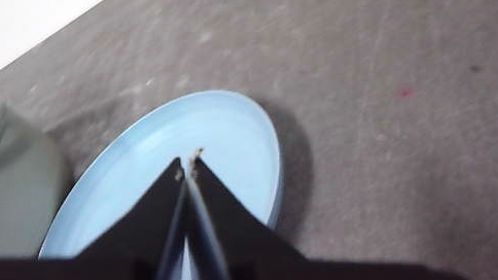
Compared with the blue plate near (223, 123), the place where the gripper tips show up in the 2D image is lower.
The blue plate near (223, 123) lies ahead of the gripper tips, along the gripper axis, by 193 millimetres.
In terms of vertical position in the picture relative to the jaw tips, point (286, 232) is further down.
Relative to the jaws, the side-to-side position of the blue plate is 28 millimetres to the right.
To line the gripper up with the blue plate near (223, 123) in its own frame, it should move 28 millimetres to the right and 81 millimetres down.
